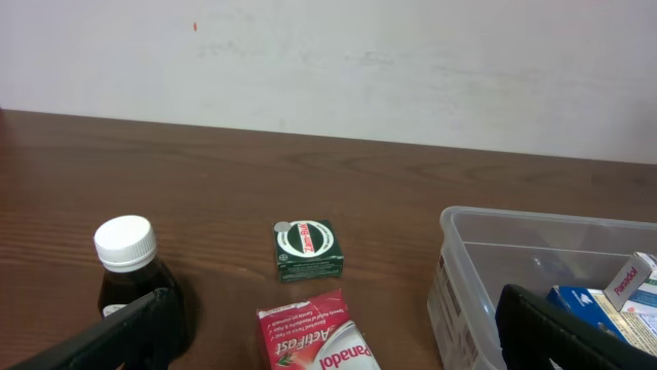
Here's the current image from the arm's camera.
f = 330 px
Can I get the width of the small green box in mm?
63
